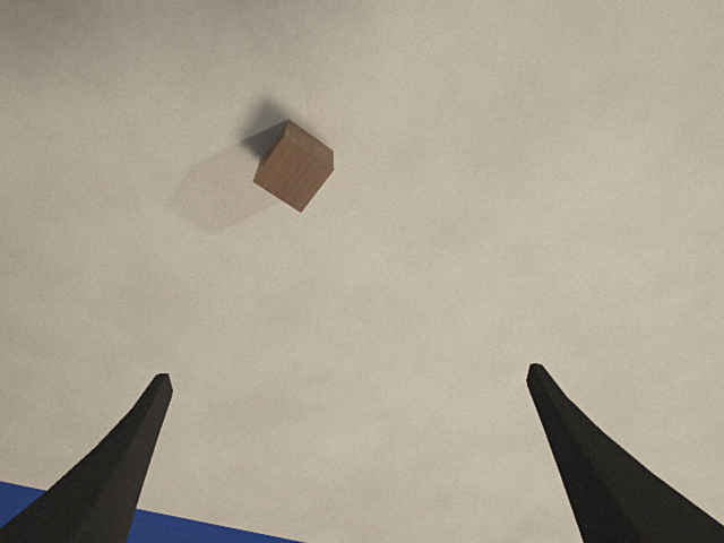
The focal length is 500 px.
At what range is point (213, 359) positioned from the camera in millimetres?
261

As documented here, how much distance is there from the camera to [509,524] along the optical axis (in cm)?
35.8

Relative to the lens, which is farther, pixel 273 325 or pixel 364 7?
pixel 273 325

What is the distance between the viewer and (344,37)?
183mm

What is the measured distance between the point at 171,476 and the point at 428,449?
160 millimetres

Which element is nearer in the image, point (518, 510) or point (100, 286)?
point (100, 286)

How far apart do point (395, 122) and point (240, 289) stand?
106 mm

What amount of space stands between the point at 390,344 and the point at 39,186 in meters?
0.175

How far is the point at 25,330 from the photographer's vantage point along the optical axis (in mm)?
245

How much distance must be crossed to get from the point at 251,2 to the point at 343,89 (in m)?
0.043

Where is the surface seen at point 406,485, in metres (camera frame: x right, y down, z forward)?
(0.029, 0.140, 0.327)

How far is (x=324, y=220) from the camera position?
0.221m

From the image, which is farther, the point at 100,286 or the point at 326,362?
the point at 326,362

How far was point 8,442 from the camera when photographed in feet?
0.938

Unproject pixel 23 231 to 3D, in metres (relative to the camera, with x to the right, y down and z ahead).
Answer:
(-0.147, -0.017, 0.216)

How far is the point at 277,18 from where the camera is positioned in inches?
7.01

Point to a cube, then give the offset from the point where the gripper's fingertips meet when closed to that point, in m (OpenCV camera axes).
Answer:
[294, 166], offset (-0.022, -0.063, 0.069)

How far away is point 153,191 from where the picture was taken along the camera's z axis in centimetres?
21.0
